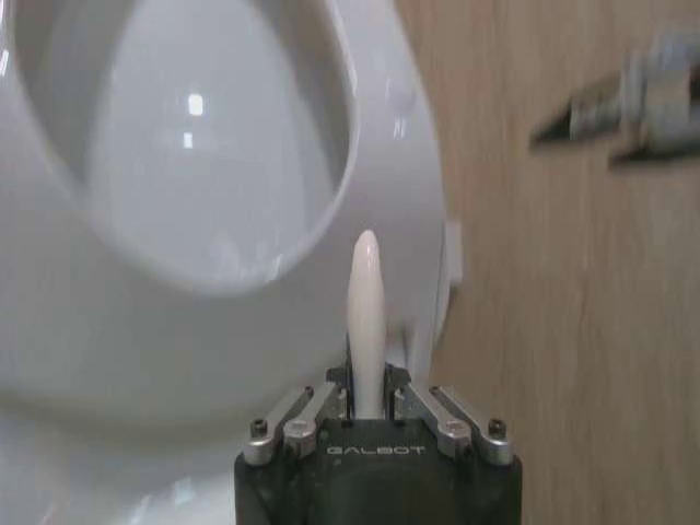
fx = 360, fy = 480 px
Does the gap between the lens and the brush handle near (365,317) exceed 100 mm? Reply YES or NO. YES
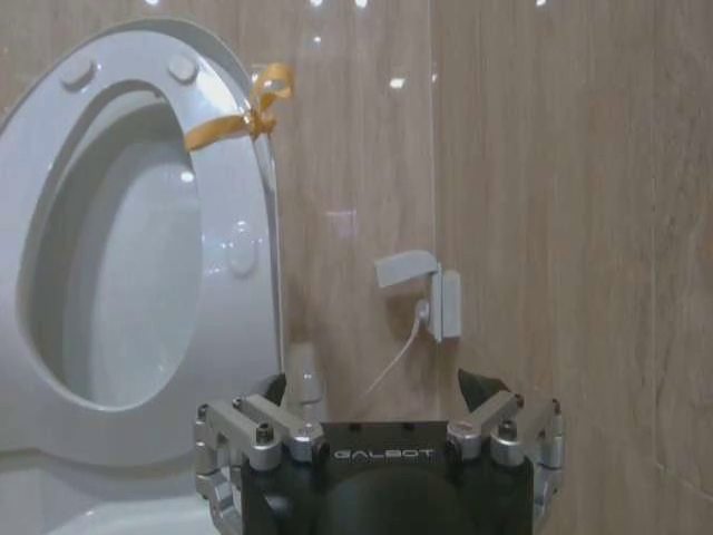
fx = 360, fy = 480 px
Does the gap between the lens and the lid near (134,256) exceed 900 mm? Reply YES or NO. NO
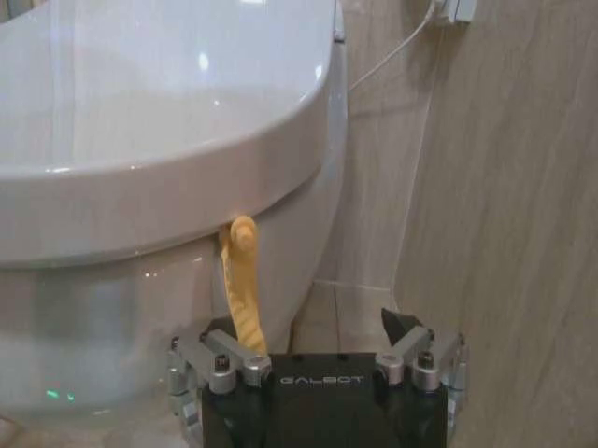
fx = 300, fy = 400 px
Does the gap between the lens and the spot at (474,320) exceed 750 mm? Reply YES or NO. NO
